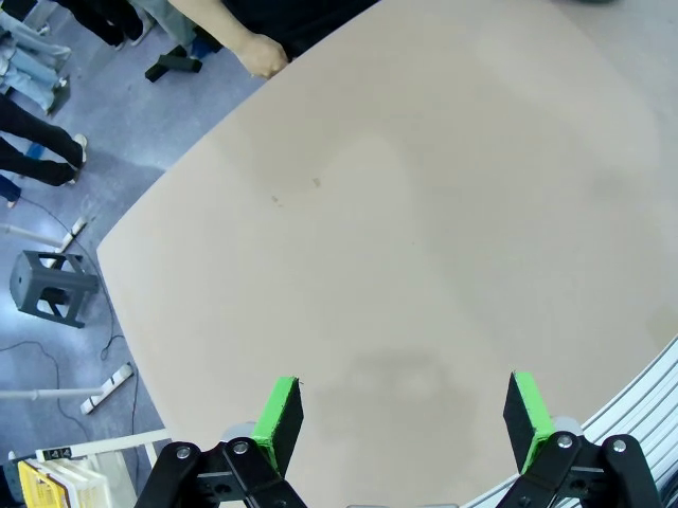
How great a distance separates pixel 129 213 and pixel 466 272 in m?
0.506

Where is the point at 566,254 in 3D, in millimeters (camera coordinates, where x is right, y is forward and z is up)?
(239, 353, 5)

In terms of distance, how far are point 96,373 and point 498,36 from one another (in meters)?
2.150

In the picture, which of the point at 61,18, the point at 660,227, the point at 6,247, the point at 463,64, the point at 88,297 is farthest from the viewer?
the point at 61,18

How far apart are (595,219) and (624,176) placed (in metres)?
0.069

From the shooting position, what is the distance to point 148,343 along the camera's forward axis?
501 mm

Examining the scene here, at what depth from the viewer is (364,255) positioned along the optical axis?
0.422 m

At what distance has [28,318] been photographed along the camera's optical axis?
200.0cm

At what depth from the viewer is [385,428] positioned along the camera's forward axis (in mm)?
383

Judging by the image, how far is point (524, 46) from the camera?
399 mm

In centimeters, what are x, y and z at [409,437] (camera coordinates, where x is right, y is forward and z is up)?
(7.6, 37.4, -19.0)

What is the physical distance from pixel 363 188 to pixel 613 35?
422 mm

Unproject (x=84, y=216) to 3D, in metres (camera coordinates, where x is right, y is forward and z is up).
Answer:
(-1.491, 1.900, 0.253)

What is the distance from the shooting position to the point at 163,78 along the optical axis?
6.151ft

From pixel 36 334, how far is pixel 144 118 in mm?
1582

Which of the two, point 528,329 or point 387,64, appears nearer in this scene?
point 528,329

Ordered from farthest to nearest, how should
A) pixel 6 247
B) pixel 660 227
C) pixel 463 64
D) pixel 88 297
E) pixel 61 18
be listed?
pixel 61 18 → pixel 6 247 → pixel 88 297 → pixel 463 64 → pixel 660 227

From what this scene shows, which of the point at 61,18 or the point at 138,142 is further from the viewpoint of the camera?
the point at 61,18

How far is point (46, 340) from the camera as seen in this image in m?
1.893

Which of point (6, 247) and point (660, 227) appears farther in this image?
point (6, 247)

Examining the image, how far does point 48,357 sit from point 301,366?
2340 millimetres

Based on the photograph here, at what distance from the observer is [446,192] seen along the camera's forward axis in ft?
1.327

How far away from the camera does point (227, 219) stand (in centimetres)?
48.8
